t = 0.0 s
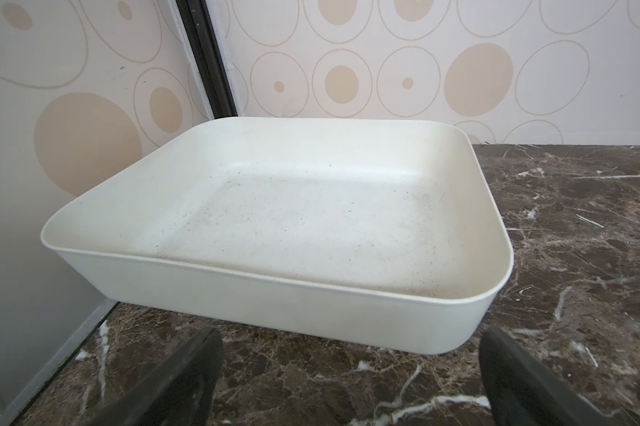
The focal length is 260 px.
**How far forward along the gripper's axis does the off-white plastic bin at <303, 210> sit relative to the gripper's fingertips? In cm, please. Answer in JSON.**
{"result_cm": 23.1}

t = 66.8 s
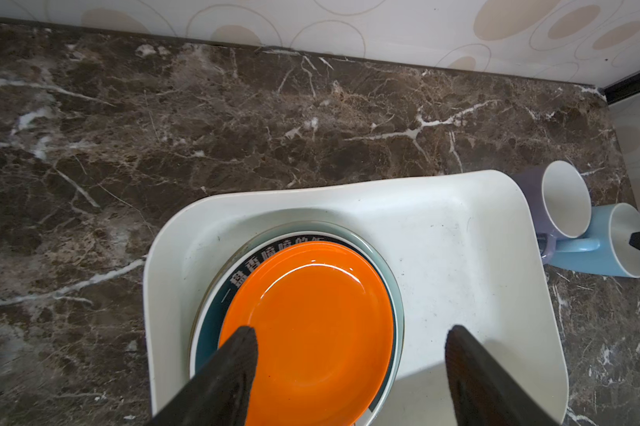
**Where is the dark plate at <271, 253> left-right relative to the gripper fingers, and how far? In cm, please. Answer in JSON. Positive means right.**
{"right_cm": -6.8}

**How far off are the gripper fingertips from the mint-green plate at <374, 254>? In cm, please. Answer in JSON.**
{"result_cm": 18.8}

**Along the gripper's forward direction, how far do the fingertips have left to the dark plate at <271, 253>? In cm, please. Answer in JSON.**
{"result_cm": 12.4}

